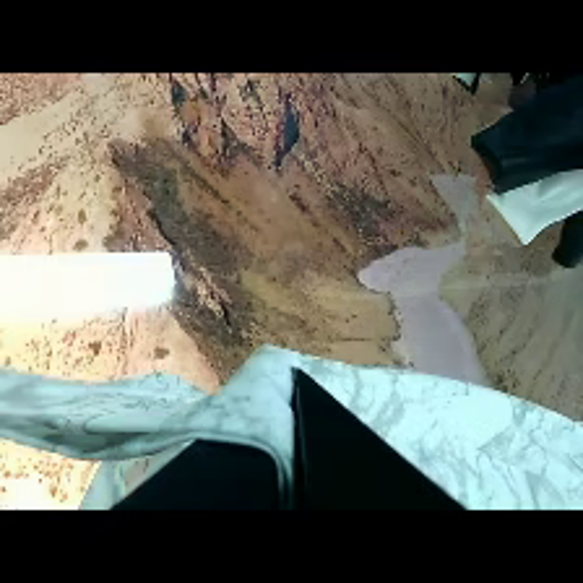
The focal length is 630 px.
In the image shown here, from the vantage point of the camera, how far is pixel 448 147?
0.919 metres

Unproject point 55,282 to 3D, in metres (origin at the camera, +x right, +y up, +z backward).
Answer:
(-0.179, 0.016, -0.520)

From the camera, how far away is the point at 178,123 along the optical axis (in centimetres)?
65.2

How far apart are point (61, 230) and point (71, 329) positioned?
0.091 meters

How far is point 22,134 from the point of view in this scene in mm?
551

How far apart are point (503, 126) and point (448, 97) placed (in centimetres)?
15.4

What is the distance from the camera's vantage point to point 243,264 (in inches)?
25.21

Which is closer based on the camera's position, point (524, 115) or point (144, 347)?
point (144, 347)

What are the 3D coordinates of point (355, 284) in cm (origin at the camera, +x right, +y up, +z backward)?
(9.6, 1.9, -72.2)

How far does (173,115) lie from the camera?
65.1cm

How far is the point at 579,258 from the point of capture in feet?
3.023

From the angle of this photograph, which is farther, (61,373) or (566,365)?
(566,365)

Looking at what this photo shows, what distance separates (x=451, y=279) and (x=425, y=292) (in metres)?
0.062

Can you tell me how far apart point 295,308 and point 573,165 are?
456 mm

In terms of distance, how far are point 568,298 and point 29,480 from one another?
0.850 m

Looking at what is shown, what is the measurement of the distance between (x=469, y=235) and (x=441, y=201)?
0.213 ft

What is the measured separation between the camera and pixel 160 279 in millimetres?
577

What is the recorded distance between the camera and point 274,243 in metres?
0.674

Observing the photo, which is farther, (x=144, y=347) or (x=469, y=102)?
(x=469, y=102)

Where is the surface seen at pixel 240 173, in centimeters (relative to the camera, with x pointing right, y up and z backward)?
(-3.4, 14.0, -67.9)

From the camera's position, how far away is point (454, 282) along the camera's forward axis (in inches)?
32.72
